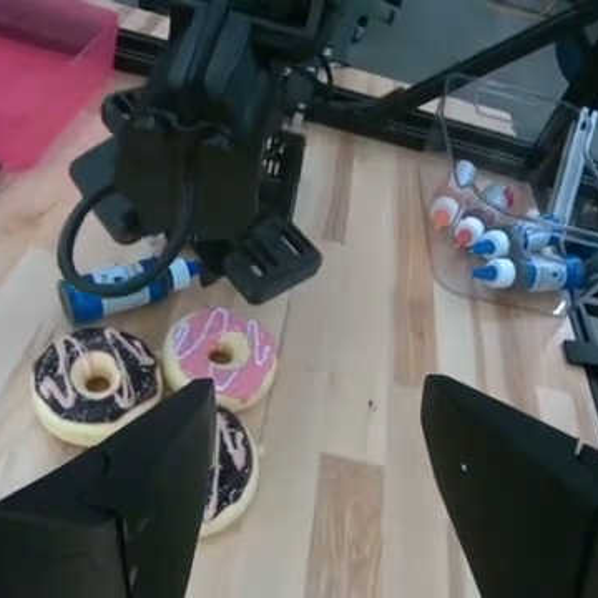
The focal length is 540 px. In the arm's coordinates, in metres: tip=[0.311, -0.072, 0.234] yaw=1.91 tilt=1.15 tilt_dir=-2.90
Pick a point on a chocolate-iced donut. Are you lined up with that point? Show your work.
Chocolate-iced donut: at (97, 374)
Going straight down, the gripper lands: below the picture
Error right in the picture ≈ -0.088 m
Error up in the picture ≈ 0.156 m
Picture right, in the arm's axes = (cos(yaw), sin(yaw)) = (cos(1.91), sin(1.91)) = (-0.333, 0.943)
Picture up, in the arm's axes = (-sin(yaw), cos(yaw)) = (-0.943, -0.333)
Move = error right × picture right + error up × picture up = -0.088 × (-0.333, 0.943) + 0.156 × (-0.943, -0.333) = (-0.118, -0.135) m
Target = tip + move = (0.311, -0.072) + (-0.118, -0.135) = (0.193, -0.207) m
Length of the move = √((-0.118)² + (-0.135)²) = 0.179 m
Lined up (within 0.02 m)? 0.179 ≥ 0.02, so no
